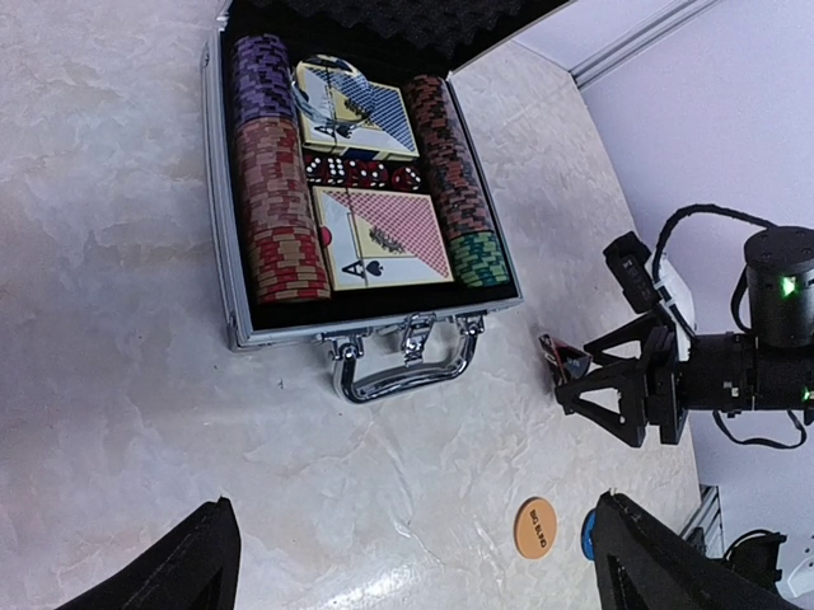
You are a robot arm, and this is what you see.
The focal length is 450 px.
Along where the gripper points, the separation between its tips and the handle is 166 millimeters.
